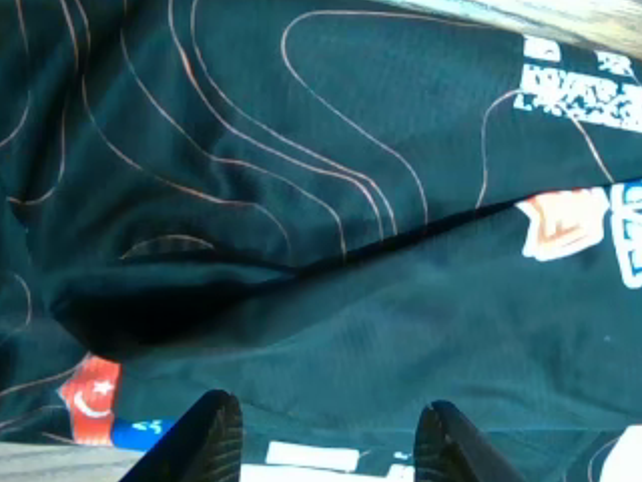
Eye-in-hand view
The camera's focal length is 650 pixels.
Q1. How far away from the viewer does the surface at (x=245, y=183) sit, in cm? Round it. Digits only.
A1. 17

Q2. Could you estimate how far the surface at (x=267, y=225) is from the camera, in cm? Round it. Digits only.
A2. 18

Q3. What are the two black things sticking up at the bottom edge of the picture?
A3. They are the fingers of the gripper.

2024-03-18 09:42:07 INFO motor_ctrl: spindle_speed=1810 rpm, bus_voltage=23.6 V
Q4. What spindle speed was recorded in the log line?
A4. 1810 rpm

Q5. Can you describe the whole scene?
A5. A dark green cloth, printed with thin wavy lines and white, red and blue graphics, fills most of the view. A deep fold runs across its middle, and a light wood-like surface shows at the top right and bottom left. Two black gripper fingers reach in from the bottom edge.

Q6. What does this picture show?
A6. It shows a dark green piece of fabric with thin curved lines and printed graphics, lying creased on a light wood-like surface, with black gripper fingers at the bottom.

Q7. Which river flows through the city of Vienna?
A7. The Danube

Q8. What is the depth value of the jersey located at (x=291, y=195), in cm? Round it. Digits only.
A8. 18

